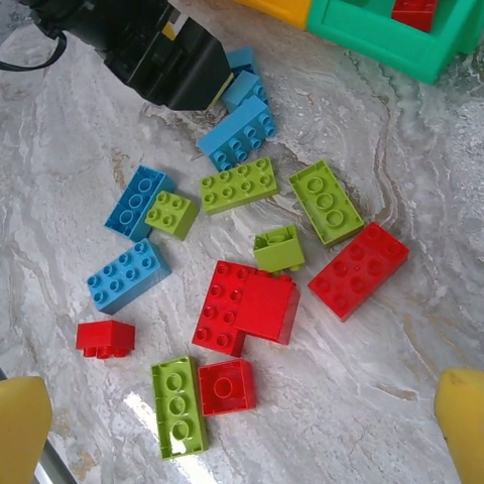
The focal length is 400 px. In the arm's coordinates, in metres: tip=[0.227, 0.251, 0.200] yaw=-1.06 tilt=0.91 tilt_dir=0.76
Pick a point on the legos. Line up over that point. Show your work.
Legos: at (359, 267)
Spot straight below the gripper: (331, 409)
Gap right in the image: about 0.031 m
Gap up in the image: about 0.086 m
Image right, in the arm's axes = (cos(yaw), sin(yaw)) = (cos(-1.06), sin(-1.06)) = (0.489, -0.872)
Image up, in the arm's axes = (-sin(yaw), cos(yaw)) = (0.872, 0.489)
Move = gap right * image right + gap up * image up = 0.031 * (0.489, -0.872) + 0.086 * (0.872, 0.489) = (0.090, 0.015) m
Goal = tip + move = (0.227, 0.251) + (0.090, 0.015) = (0.317, 0.266) m
Distance to move = sqrt(0.090^2 + 0.015^2) = 0.091 m
Already lined up (within 0.02 m)? 0.091 >= 0.02, so no
